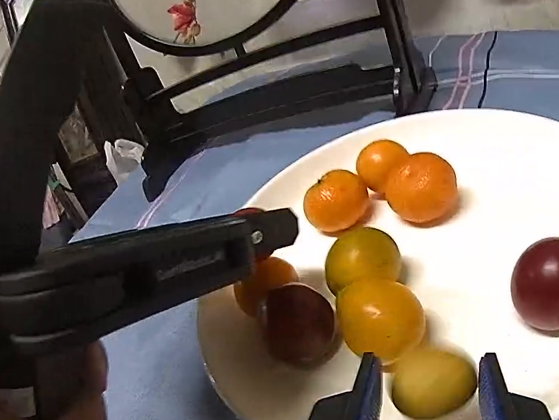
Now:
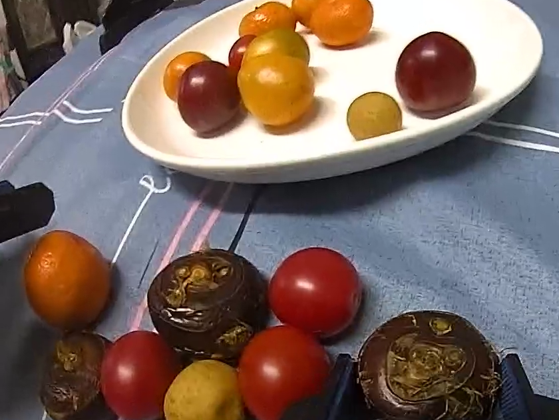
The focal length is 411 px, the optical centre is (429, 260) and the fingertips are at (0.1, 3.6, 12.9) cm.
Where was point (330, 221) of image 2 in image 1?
out of view
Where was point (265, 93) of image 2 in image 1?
[373, 335]
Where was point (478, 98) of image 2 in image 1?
out of view
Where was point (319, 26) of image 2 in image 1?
[396, 199]
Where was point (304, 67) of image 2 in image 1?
[406, 290]
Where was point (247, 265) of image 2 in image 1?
out of view
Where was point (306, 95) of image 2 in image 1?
[417, 327]
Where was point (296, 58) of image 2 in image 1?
[393, 280]
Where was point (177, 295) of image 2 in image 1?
out of view
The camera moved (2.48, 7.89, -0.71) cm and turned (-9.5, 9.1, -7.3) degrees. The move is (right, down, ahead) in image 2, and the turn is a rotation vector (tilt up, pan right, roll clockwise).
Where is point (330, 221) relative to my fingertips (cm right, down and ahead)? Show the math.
In image 1: out of view, so can't triangulate
Estimated depth ≈ 16.6 cm
Right of the camera = (x − centre x) × depth ÷ focal length = (330 − 429) × 16.6 ÷ 411 = -4.0 cm
Down from the camera = (y − centre y) × depth ÷ focal length = (221 − 260) × 16.6 ÷ 411 = -1.6 cm
Offset = (right, down, depth) − fingertips = (-4.0, -1.6, 16.6) − (0.1, 3.6, 12.9) = (-4.1, -5.2, 3.7) cm
Between the fingers? no
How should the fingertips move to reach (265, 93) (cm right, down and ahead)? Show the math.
In image 1: (373, 335)
Lens distortion: too large to triangulate
Estimated depth ≈ 17.5 cm
Right of the camera ≈ -7.9 cm
Down from the camera ≈ -8.0 cm
Offset = (right, down, depth) − fingertips = (-7.9, -8.0, 17.5) − (0.1, 3.6, 12.9) = (-8.0, -11.6, 4.6) cm
Between the fingers? no
